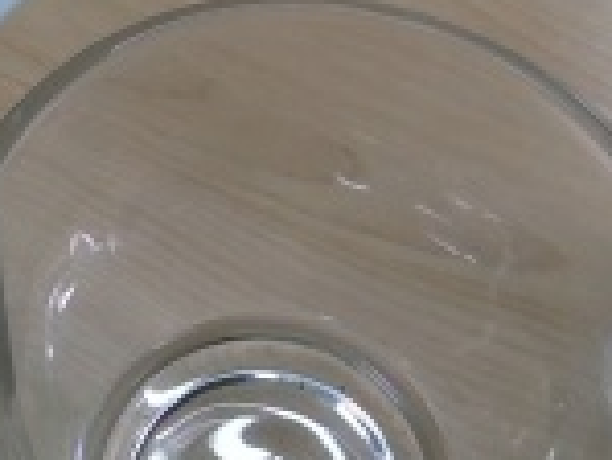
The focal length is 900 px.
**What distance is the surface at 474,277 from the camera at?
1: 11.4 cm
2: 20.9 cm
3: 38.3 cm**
1

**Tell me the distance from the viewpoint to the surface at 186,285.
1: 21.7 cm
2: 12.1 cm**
2

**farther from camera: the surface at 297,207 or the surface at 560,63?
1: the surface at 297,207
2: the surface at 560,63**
2

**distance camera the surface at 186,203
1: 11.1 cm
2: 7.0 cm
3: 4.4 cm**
1

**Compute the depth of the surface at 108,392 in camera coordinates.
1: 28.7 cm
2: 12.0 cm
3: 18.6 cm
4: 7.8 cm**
2

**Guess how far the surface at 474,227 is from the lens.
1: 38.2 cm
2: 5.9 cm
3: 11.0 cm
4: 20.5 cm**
3

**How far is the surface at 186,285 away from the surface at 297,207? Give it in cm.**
1.9 cm

